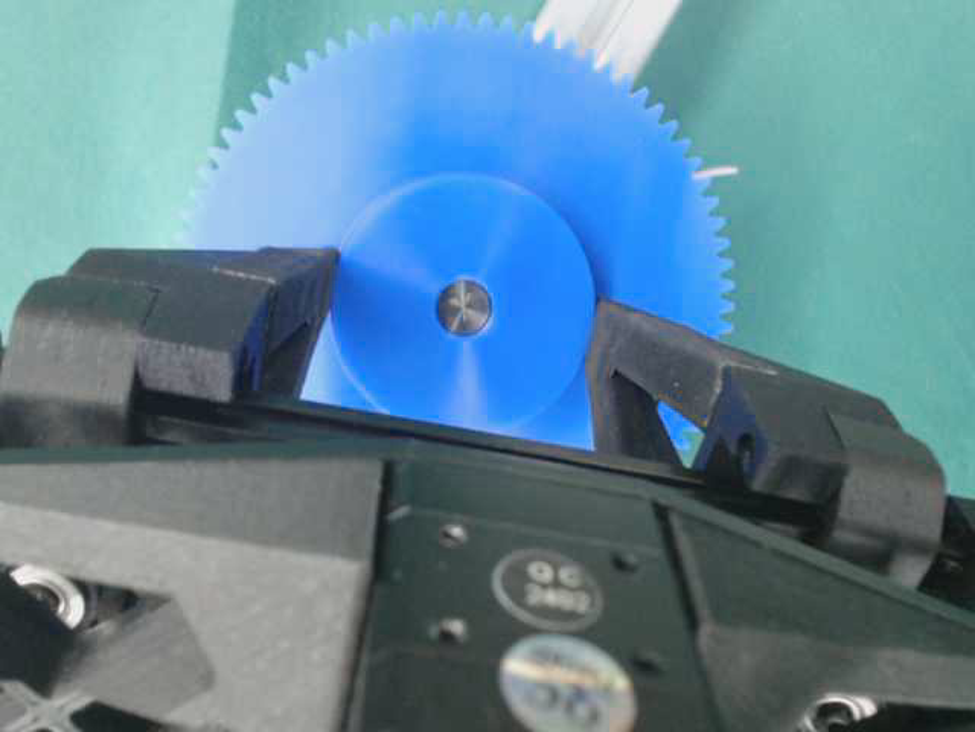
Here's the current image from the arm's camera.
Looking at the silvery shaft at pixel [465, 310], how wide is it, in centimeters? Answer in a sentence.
Width-wise, the silvery shaft at pixel [465, 310] comes in at 1.1 cm.

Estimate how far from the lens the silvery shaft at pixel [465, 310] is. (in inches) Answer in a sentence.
The distance between the lens and the silvery shaft at pixel [465, 310] is 7.7 in.

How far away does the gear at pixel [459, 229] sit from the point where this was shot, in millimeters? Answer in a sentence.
The estimated depth of the gear at pixel [459, 229] from the camera is 193 mm.

